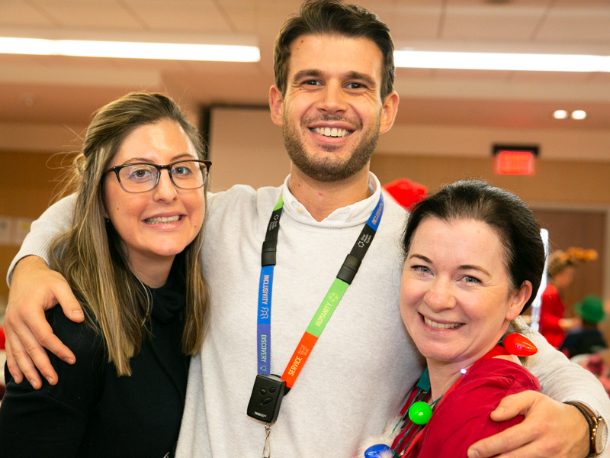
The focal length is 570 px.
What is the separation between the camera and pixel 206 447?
1641mm

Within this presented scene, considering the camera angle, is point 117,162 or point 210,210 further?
point 210,210

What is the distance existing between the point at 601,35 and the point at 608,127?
130 inches

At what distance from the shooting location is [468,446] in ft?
3.86

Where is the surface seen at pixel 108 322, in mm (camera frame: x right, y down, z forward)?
(-511, 243, 1500)

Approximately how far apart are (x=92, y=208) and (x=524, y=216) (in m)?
1.14

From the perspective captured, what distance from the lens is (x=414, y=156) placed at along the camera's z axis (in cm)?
891

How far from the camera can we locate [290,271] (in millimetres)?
1701

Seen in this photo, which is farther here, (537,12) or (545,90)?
(545,90)

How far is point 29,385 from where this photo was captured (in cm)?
139

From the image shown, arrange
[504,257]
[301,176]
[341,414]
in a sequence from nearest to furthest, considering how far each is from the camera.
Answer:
[504,257]
[341,414]
[301,176]

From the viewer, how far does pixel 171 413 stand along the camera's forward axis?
1.65 meters

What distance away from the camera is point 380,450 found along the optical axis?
4.93ft

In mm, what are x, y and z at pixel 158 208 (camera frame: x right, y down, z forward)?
(-415, -57, 1628)

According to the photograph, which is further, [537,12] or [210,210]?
[537,12]

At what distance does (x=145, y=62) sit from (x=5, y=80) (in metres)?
2.04

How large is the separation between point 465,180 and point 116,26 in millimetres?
5219

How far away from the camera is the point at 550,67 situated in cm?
613

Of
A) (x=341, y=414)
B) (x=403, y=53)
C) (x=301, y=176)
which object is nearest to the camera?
(x=341, y=414)

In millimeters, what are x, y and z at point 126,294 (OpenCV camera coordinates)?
(-503, 184, 1626)

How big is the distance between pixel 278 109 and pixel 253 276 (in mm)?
652

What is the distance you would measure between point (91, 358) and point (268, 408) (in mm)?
475

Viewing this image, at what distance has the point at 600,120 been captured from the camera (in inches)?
311
